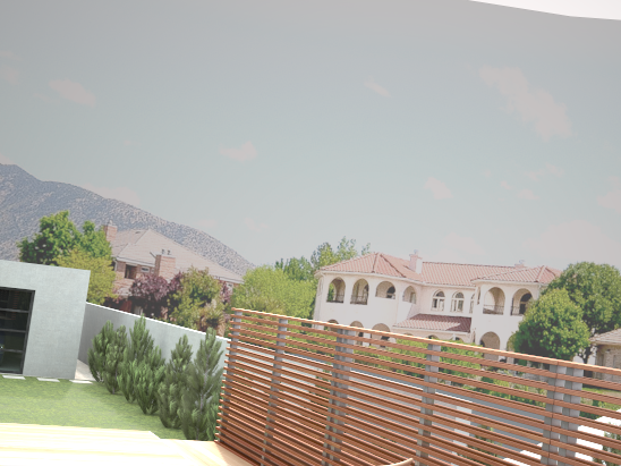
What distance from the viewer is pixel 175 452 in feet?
34.4

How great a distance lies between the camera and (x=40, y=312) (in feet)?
84.7

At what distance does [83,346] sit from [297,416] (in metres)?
22.0

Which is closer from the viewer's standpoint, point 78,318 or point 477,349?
point 477,349

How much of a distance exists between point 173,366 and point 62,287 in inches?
324

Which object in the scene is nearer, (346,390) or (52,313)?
(346,390)

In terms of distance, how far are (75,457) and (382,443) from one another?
2964 mm

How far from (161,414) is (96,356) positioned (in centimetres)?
704

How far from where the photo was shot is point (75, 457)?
961cm

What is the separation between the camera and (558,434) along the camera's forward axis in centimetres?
659

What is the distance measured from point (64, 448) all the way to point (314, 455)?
244cm

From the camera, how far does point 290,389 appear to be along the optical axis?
1103cm

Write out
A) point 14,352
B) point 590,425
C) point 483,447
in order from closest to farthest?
point 590,425, point 483,447, point 14,352

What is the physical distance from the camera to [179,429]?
18.7 metres

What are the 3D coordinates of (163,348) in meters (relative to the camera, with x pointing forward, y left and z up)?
(22.20, 3.18, -2.52)

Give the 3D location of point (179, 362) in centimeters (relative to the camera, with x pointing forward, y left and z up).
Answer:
(1867, 238, -237)

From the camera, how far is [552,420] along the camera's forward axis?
6.57 meters

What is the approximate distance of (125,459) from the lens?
978 cm

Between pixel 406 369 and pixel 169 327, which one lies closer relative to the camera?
pixel 406 369

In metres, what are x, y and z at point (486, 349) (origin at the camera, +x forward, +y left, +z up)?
(7.36, -1.30, -0.86)

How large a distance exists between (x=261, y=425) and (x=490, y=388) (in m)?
5.00

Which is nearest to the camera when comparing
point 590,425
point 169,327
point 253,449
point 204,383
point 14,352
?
point 590,425

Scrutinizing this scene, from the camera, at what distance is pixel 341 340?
10.00 meters
